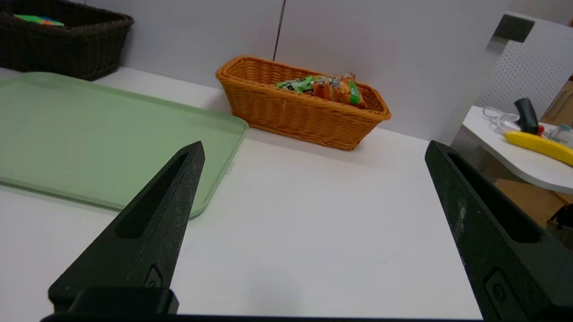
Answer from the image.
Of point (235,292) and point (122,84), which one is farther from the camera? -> point (122,84)
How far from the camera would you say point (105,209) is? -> about 28 cm
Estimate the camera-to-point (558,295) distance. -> about 6 cm
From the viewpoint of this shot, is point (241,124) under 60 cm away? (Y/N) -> Y
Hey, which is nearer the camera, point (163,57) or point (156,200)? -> point (156,200)
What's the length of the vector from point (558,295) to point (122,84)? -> about 64 cm
